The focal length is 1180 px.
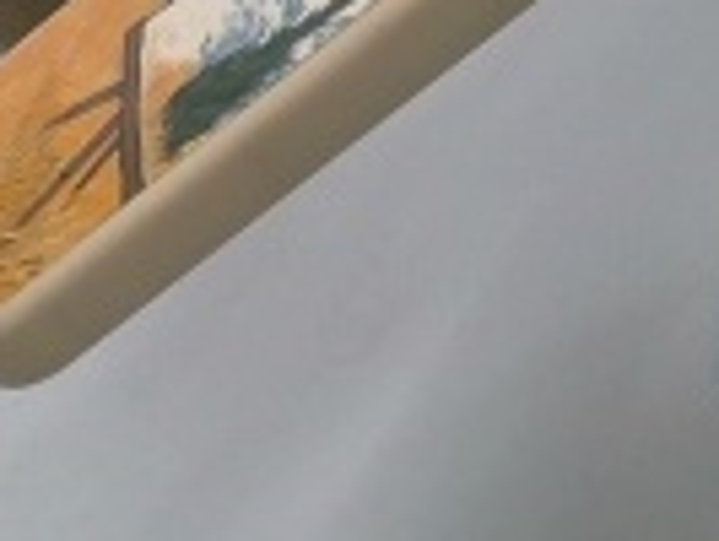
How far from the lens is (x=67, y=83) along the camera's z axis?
0.17m

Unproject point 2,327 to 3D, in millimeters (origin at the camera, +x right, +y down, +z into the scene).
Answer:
(-44, 7, 141)

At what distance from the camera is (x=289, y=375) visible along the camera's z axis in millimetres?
301

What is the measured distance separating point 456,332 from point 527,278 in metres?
0.02

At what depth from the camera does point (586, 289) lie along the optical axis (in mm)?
280

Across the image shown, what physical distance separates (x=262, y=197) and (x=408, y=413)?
5.71 inches

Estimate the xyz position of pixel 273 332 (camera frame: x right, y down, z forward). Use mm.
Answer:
(-23, 16, 316)

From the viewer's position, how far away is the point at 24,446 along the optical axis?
12.85 inches

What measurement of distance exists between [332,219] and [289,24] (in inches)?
7.66

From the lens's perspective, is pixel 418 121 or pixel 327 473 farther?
pixel 418 121

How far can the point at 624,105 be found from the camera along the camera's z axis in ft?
1.04

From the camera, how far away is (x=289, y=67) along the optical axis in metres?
0.14

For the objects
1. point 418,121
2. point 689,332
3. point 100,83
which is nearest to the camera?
point 100,83

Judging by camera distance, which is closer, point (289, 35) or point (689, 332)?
point (289, 35)

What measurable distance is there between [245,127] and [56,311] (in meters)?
0.03

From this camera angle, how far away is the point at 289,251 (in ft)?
1.10

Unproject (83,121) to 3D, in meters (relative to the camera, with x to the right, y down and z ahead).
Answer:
(-0.038, -0.021, 0.160)

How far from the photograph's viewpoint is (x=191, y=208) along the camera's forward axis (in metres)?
0.14

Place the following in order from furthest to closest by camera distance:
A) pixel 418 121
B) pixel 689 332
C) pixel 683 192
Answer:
pixel 418 121 > pixel 683 192 > pixel 689 332

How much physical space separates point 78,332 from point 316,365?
15.9 cm

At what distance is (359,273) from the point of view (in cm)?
31.7

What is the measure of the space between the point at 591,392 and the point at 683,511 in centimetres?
3.3
